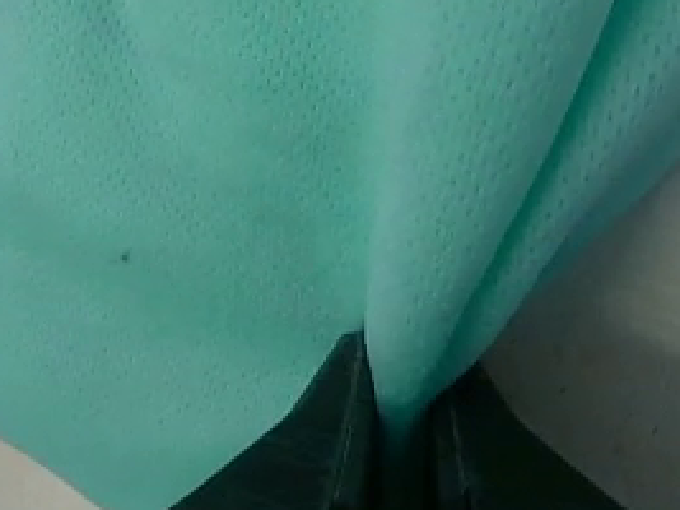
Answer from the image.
Q: Range to the folded teal-green t-shirt at (187, 19)?
A: About 0.149 m
Q: Check whether the distance from the camera to the point at (222, 121) is below 0.26 m.
A: Yep
Q: Depth comparison between the point at (355, 462) and the point at (217, 434): which is farther?
A: The point at (217, 434)
Q: I need to know which is nearer the camera, the point at (276, 172) or the point at (59, 284).
A: The point at (276, 172)
Q: Tell me the distance from the viewpoint to the point at (390, 49).
A: About 0.124 m
Q: Tell me the distance from the viewpoint to the point at (278, 371).
A: About 0.162 m
